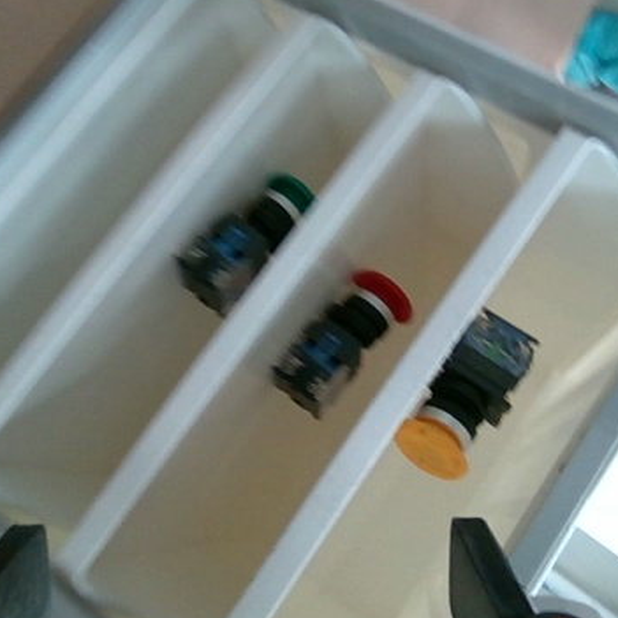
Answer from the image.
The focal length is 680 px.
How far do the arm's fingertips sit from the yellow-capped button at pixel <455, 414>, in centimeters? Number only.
16.7

